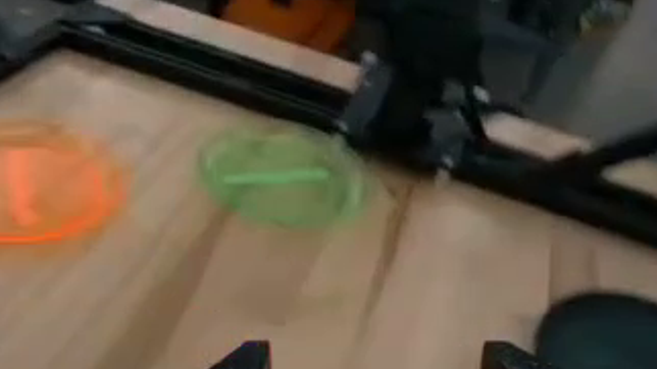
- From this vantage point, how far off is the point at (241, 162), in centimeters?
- 60.2 centimeters.
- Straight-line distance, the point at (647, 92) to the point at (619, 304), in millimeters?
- 3144 millimeters.
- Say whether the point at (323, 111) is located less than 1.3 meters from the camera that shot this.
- Yes.
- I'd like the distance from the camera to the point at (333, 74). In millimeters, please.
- 775 millimeters.
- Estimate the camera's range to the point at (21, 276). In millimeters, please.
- 436 millimeters.
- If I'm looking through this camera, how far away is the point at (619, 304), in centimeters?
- 51.6 centimeters.
